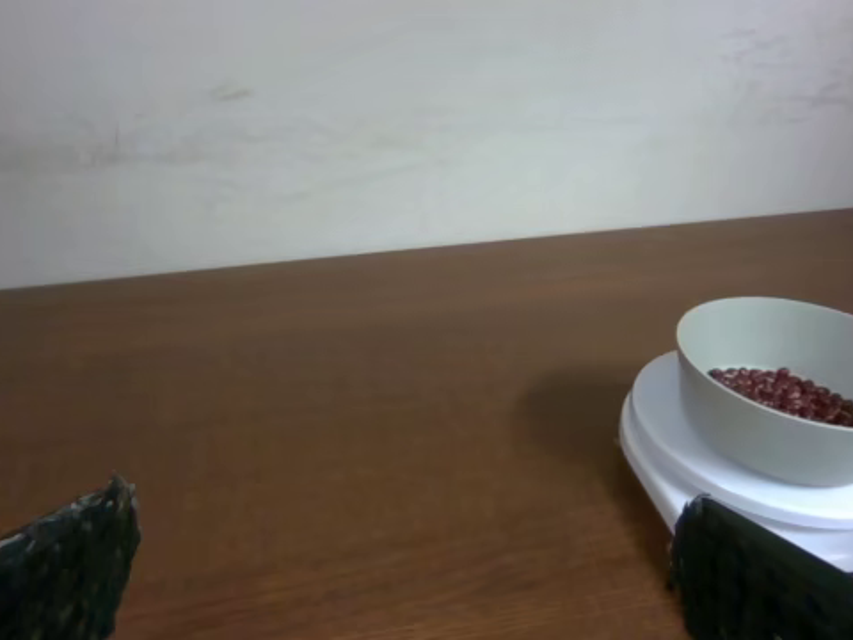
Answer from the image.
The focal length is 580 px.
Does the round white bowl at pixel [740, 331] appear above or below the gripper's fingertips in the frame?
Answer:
Above.
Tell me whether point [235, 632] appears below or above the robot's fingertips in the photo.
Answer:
Below.
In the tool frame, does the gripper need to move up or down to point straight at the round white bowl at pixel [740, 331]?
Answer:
Down.
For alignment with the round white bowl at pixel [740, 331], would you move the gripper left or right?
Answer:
Right.
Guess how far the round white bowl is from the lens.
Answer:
0.343 m.
